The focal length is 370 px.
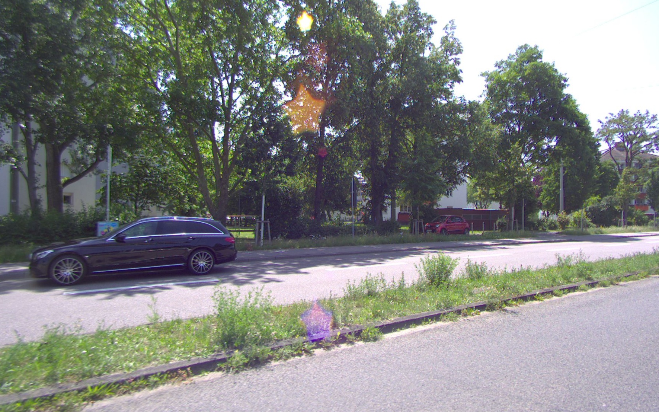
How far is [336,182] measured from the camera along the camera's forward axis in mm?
24336

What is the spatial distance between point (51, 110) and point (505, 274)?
1875 centimetres

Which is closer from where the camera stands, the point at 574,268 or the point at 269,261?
the point at 574,268

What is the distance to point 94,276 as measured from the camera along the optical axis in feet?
28.6

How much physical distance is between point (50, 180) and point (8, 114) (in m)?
15.8

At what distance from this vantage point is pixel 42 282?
7.90 metres

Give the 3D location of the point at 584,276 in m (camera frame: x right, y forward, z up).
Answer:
(5.39, 7.80, -1.44)

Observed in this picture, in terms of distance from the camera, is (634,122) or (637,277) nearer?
(637,277)

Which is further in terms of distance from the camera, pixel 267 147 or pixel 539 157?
pixel 539 157

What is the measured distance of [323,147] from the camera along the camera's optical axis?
74.8 ft

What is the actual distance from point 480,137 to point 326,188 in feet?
47.7

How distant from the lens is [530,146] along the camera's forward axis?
121ft

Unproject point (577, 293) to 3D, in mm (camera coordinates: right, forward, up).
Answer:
(4498, 6688, -1529)

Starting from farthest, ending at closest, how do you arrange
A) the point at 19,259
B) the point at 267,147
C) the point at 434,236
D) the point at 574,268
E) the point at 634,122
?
the point at 634,122 > the point at 434,236 > the point at 267,147 > the point at 19,259 > the point at 574,268

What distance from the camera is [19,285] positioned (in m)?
7.72

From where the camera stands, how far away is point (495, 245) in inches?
672

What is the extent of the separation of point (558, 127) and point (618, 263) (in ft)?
81.7

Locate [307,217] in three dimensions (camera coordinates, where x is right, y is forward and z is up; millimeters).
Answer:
(-1366, 22466, -654)

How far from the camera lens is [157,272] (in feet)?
29.9

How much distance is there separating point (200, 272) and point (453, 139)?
854 inches

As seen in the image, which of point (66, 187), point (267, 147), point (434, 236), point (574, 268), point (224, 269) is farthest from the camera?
point (66, 187)

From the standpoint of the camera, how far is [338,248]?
14878 millimetres

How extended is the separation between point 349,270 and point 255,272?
7.89 ft
